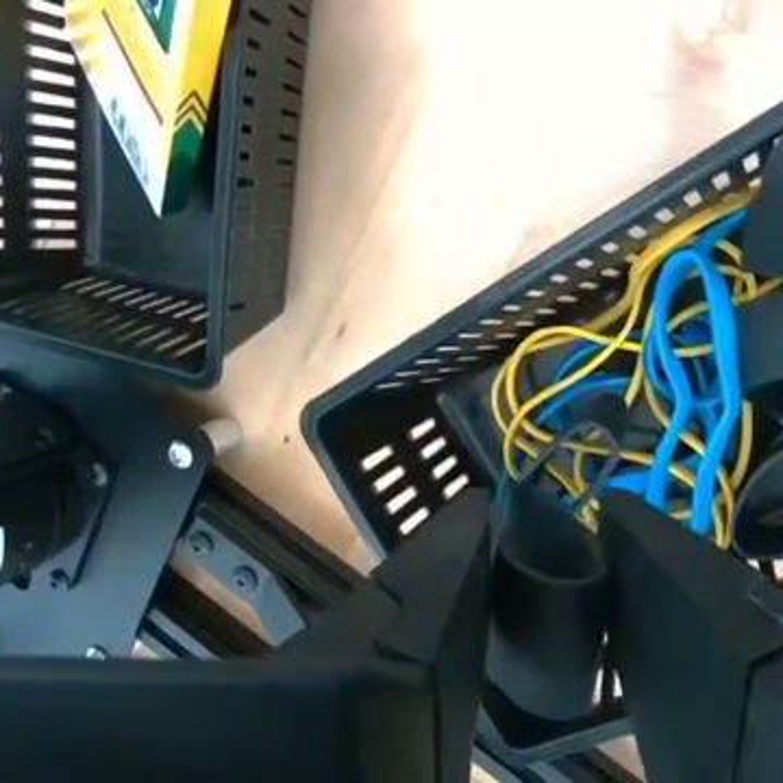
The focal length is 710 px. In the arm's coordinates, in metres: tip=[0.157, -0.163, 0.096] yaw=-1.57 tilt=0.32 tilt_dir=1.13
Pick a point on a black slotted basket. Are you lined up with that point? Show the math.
Black slotted basket: at (425, 470)
Where the gripper would land: (541, 521)
Offset right in the image ≈ -0.052 m
Offset up in the image ≈ -0.024 m, after correcting for the viewing angle (in raw pixels, the point is above the landing spot)
Image right, in the arm's axes = (cos(yaw), sin(yaw)) = (cos(-1.57), sin(-1.57)) = (0.001, -1.000)
Image up, in the arm's axes = (-sin(yaw), cos(yaw)) = (1.000, 0.001)
Move = offset right × image right + offset up × image up = -0.052 × (0.001, -1.000) + (-0.024) × (1.000, 0.001) = (-0.024, 0.052) m
Target = tip + move = (0.157, -0.163) + (-0.024, 0.052) = (0.133, -0.111) m
Distance to move = √((-0.024)² + 0.052²) = 0.057 m
Lined up (within 0.02 m)? 0.057 ≥ 0.02, so no
